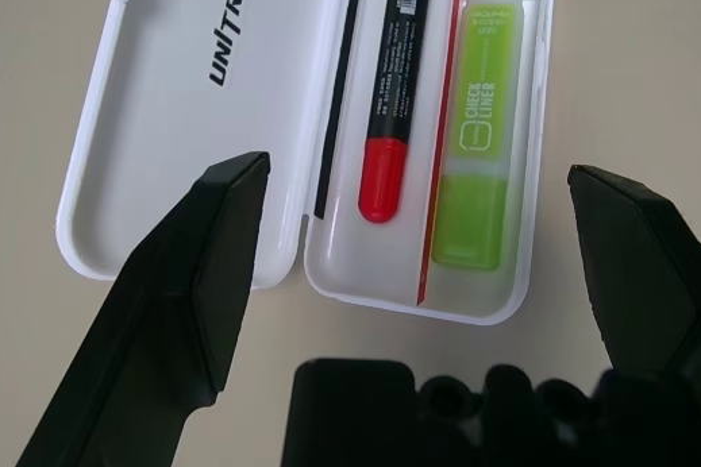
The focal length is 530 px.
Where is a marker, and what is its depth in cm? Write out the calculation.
Position in the image: (397, 73)
Endpoints: (376, 77), (415, 82)
Apparent size = sqrt((415 - 376)**2 + (82 - 77)**2) = 39 px
Physical size ~ 1.6 cm
Distance from the camera = focal length * physical size / apparent size = 530 * 1.6 / 39 = 21.7 cm
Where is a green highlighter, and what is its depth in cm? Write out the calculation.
Position in the image: (474, 169)
Endpoints: (465, 265), (489, 5)
Apparent size = sqrt((489 - 465)**2 + (265 - 5)**2) = 261 px
Physical size ~ 10.5 cm
Distance from the camera = focal length * physical size / apparent size = 530 * 10.5 / 261 = 21.3 cm
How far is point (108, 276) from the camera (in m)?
0.163
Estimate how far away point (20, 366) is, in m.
0.262
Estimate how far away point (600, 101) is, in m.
0.203
